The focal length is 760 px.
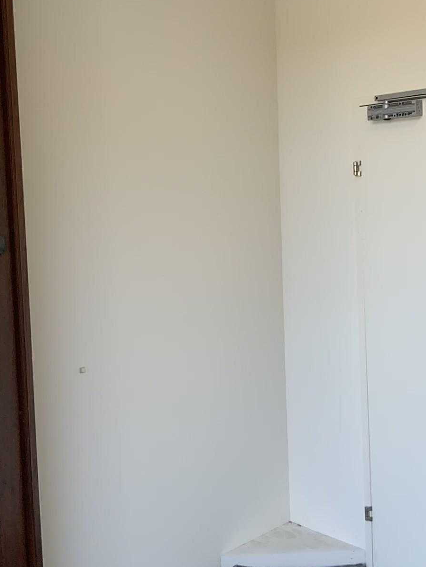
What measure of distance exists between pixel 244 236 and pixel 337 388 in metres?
0.80

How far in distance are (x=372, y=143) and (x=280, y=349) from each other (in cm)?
108

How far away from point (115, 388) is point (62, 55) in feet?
4.21

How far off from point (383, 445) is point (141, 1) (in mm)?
2092

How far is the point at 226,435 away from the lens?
348 centimetres

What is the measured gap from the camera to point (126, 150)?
9.72 feet

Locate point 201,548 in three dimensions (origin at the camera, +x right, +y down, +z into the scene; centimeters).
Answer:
(-5, 115, 341)

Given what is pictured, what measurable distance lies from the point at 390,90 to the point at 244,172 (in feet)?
2.51

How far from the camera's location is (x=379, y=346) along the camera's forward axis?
10.5ft

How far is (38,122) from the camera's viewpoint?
2693 millimetres

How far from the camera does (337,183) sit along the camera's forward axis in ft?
10.7

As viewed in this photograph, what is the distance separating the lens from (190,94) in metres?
3.19

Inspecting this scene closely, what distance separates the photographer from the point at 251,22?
3.42 metres

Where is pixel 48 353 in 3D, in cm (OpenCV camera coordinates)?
(-59, 25, 280)

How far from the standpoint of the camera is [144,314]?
3.08 metres

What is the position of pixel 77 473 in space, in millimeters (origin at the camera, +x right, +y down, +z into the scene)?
(-507, 711, 2933)

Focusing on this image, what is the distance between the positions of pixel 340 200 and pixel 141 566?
171 cm

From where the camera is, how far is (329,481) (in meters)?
3.51
